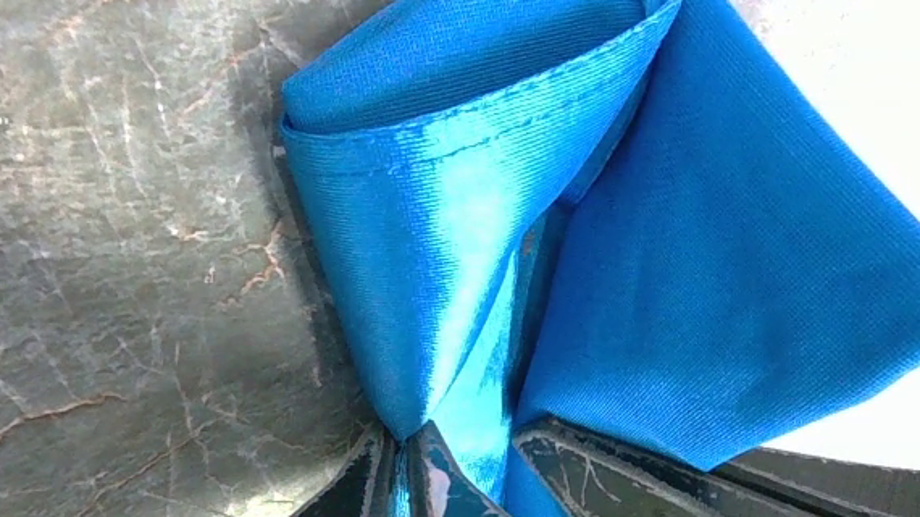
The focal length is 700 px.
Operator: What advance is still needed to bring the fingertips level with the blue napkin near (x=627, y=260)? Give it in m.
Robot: 0.024m.
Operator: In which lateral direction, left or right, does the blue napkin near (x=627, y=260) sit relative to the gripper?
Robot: Right.
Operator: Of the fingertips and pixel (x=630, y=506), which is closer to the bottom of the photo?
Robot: Pixel (x=630, y=506).
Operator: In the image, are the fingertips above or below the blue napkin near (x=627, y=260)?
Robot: Below.
